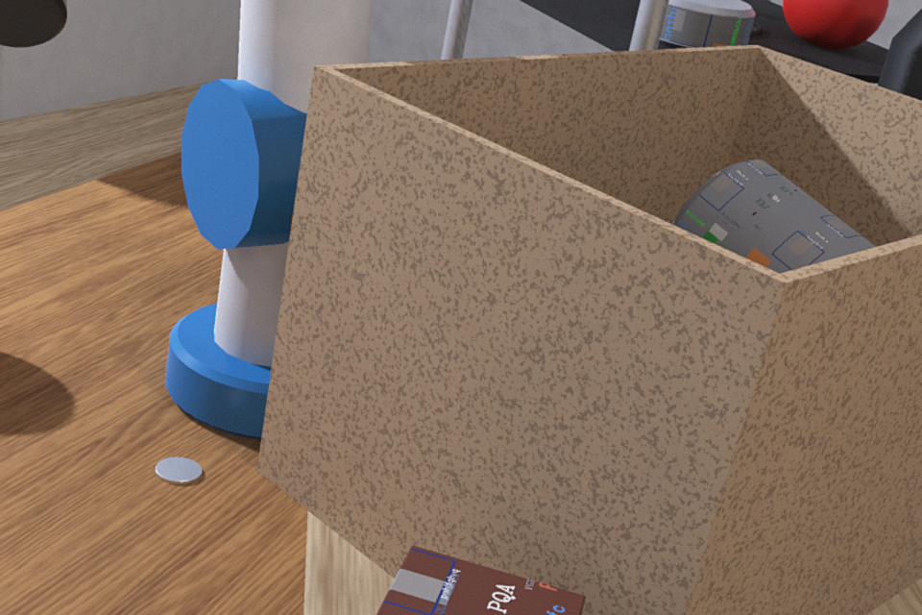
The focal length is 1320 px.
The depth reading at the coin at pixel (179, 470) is 68 cm.
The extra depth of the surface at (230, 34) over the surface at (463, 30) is 331 cm.
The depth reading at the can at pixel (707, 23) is 95 cm.
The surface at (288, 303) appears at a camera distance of 66 cm.
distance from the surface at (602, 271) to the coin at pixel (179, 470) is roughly 28 cm
